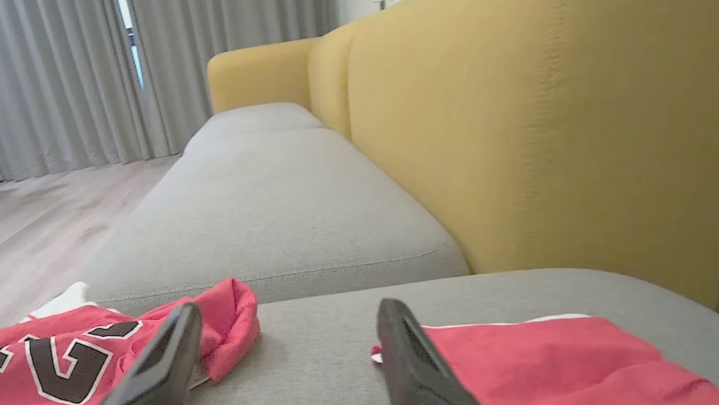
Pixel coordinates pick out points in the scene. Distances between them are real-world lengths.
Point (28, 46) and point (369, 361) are 3.82 m apart.
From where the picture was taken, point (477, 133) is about 0.62 m away.
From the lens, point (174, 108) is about 3.35 m away.
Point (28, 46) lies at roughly 3.00 m from the camera.
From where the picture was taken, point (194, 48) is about 3.28 m away.
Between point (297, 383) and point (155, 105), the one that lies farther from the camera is point (155, 105).
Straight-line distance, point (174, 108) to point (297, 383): 3.48 m.
